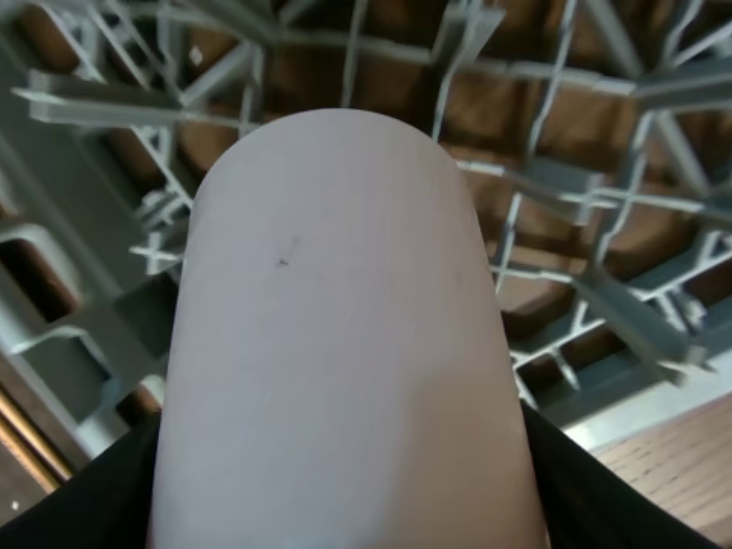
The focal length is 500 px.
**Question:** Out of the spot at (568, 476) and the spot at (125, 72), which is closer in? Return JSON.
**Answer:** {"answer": "spot at (568, 476)"}

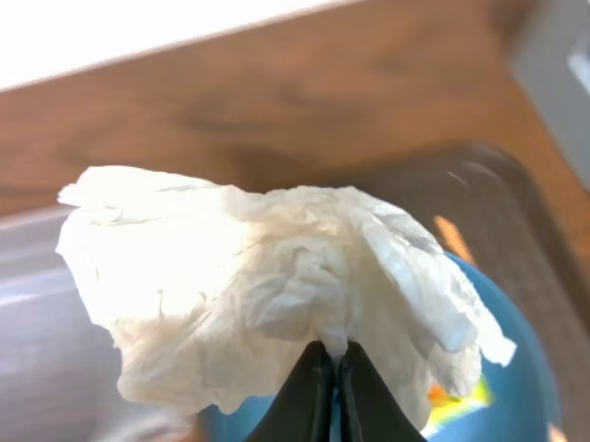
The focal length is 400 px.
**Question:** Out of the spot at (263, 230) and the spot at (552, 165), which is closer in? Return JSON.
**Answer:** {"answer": "spot at (263, 230)"}

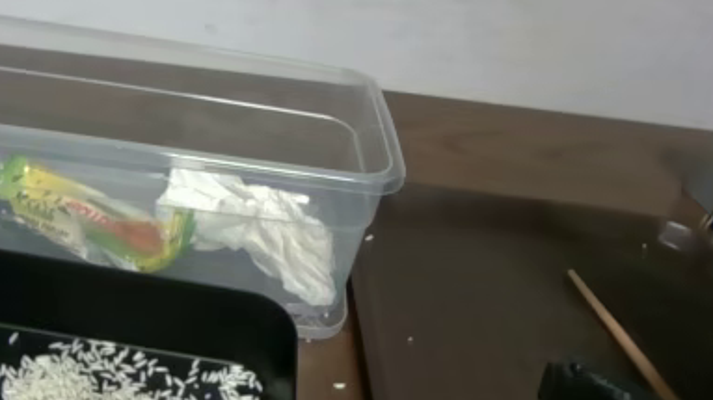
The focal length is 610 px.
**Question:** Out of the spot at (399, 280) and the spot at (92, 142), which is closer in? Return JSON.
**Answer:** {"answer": "spot at (92, 142)"}

